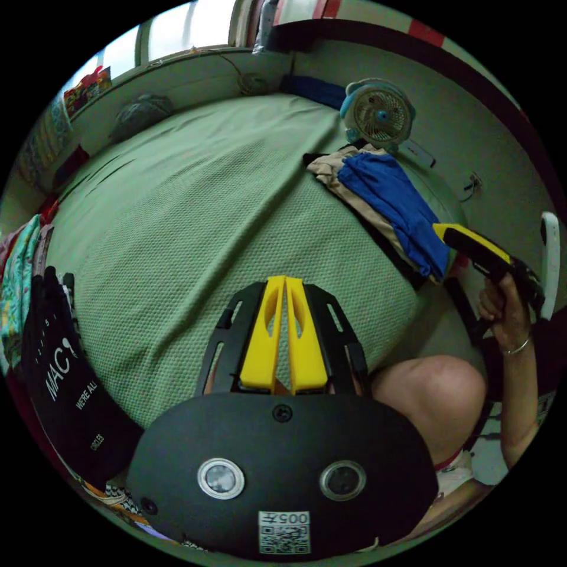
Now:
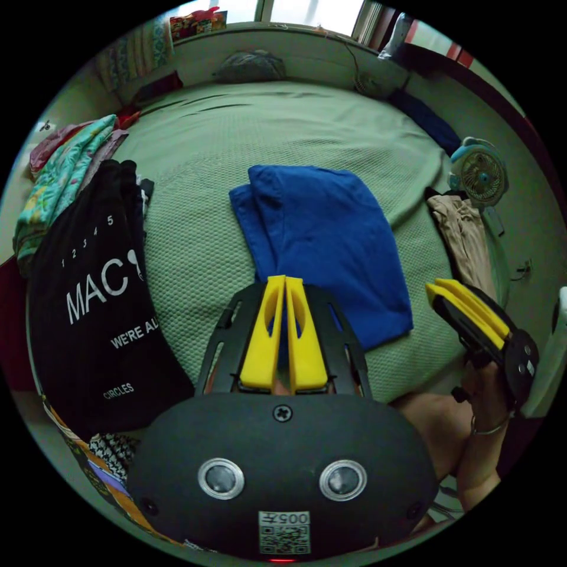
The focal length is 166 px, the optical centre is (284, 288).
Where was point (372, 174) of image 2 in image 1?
[240, 174]
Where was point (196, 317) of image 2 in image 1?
[120, 373]
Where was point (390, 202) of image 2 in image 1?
[260, 193]
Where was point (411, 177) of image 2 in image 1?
[290, 153]
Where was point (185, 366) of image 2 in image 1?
[130, 413]
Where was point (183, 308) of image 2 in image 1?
[111, 368]
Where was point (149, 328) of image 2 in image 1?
[90, 389]
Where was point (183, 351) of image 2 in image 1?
[124, 402]
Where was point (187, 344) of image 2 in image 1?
[123, 395]
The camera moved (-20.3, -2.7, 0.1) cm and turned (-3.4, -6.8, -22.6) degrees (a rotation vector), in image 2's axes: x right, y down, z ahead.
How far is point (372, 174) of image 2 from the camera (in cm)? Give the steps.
In image 1: (240, 174)
Lens distortion: too large to triangulate
Estimated depth: about 38.7 cm
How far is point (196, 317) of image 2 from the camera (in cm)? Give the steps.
In image 1: (120, 373)
Lens distortion: too large to triangulate
Estimated depth: about 25.7 cm
